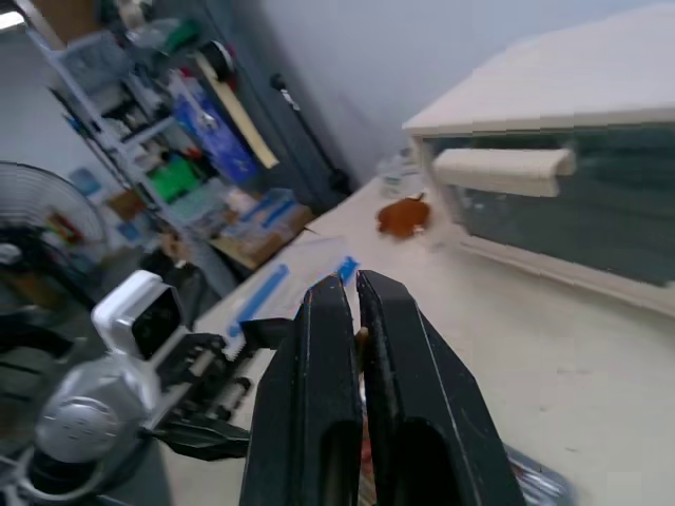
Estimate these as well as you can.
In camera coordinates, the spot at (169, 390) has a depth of 27.7 cm.
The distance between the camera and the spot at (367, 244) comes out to 71.9 cm.
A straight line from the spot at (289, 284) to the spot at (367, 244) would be 14.9 cm long.
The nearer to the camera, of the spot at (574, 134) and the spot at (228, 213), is the spot at (574, 134).
